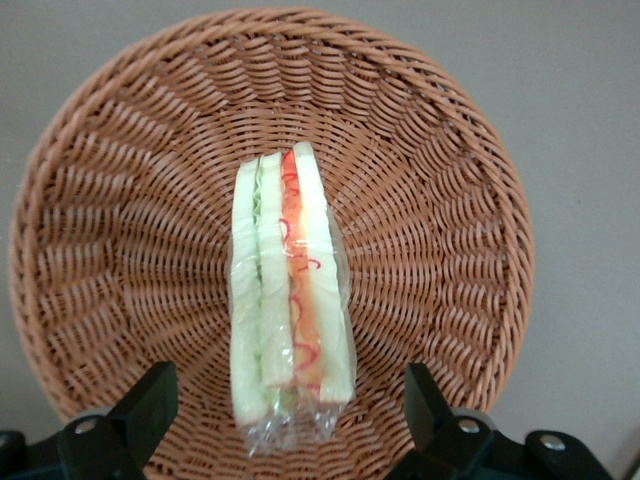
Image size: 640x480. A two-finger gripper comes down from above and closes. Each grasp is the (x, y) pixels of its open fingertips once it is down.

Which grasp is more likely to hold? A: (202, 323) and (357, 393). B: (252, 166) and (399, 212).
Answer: A

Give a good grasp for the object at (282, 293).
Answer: [[219, 341], [367, 314]]

